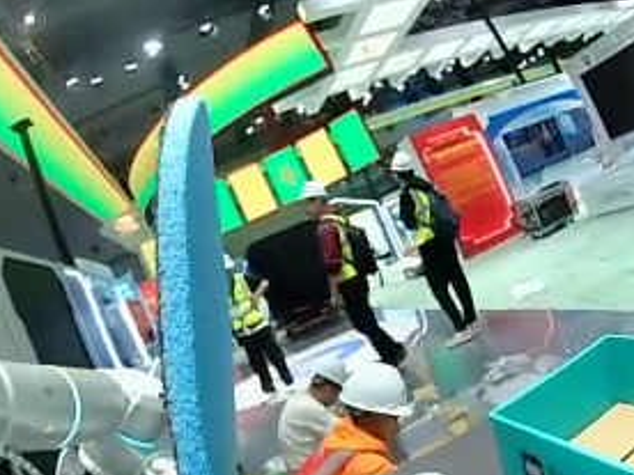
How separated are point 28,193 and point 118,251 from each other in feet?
6.76

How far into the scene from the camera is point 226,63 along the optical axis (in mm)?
7785

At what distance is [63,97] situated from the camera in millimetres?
7086

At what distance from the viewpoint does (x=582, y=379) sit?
740 millimetres

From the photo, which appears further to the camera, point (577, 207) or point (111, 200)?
point (111, 200)

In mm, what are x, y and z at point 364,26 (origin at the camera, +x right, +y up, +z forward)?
(970, 3780, 8174)

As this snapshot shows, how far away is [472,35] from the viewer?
886.1 cm

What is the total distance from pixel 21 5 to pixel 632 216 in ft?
27.61

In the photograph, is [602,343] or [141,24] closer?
[602,343]

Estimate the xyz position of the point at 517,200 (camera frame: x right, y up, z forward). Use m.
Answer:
(3.408, 0.695, 7.750)

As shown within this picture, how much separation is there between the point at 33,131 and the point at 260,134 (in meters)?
4.12

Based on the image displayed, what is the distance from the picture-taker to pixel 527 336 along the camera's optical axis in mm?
3771

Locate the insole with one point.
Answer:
(189,375)

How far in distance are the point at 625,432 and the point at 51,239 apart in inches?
317.89

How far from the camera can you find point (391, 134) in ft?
30.25

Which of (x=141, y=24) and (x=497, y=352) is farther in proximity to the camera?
(x=141, y=24)

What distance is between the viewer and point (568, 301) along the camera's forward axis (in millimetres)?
4000

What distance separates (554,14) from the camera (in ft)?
28.61
